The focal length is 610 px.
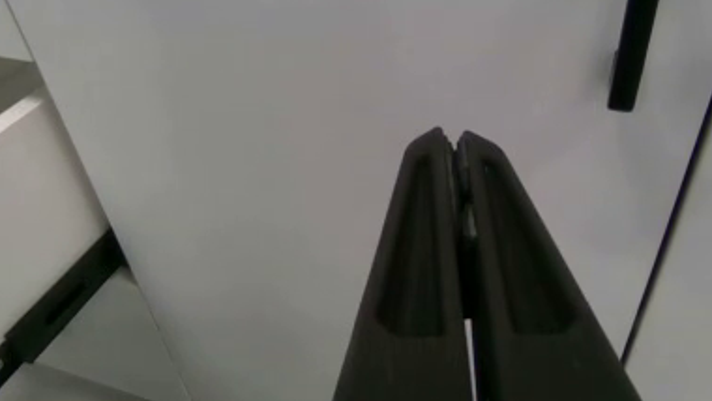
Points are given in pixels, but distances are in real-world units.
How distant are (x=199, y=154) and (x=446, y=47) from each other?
0.173 m

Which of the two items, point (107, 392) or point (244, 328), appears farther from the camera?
point (107, 392)

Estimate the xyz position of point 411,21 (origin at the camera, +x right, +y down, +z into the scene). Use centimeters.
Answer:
(2.4, -7.5, 25.1)

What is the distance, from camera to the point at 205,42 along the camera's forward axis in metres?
0.304

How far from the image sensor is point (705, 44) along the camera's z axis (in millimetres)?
209

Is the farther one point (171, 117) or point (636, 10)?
point (171, 117)

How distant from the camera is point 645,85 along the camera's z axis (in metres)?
0.228

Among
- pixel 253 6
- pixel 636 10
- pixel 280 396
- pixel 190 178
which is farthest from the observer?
pixel 280 396

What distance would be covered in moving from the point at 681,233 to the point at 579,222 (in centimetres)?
4.5

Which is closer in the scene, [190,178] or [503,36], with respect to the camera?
[503,36]

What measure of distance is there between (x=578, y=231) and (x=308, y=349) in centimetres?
24.5

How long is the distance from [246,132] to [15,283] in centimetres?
22.7

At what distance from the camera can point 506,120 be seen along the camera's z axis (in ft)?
0.866

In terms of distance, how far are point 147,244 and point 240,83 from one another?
18.9 cm

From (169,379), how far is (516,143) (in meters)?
0.466

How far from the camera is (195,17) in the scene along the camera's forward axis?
0.296 metres

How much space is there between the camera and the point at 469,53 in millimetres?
250

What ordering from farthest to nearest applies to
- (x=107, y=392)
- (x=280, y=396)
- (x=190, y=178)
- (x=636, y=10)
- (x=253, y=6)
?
(x=107, y=392) → (x=280, y=396) → (x=190, y=178) → (x=253, y=6) → (x=636, y=10)

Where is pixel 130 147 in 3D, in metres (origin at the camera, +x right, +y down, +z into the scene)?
(-0.137, -0.033, 0.386)

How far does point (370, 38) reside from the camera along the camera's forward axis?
264mm

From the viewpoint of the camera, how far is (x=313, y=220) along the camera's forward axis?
0.361 metres

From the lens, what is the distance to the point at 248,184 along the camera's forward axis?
0.362 metres

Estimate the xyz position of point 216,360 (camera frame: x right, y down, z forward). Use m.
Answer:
(-0.117, 0.136, 0.537)
